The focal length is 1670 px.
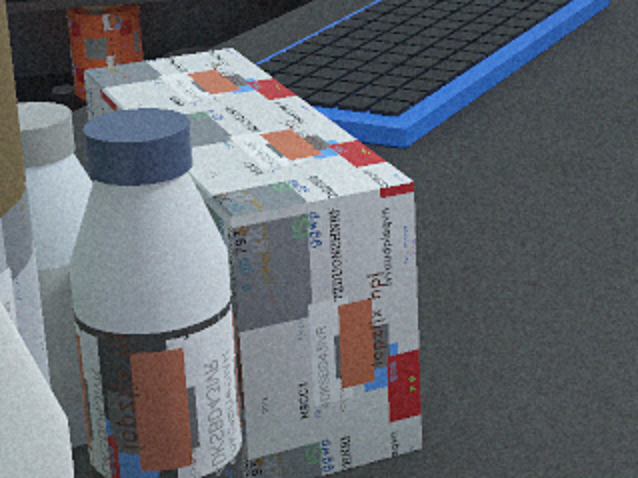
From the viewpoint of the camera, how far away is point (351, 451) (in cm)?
56.5

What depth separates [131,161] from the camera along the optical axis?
0.474 m

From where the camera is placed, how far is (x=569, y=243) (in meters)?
0.734

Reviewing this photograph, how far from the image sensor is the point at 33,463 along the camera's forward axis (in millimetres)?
303

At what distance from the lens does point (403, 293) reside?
551 mm

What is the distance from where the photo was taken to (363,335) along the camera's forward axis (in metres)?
0.551

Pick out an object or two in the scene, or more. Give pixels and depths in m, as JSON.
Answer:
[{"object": "keyboard", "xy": [429, 51], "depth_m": 0.957}, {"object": "box", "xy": [297, 265], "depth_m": 0.532}]

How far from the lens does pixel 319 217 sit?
529 millimetres
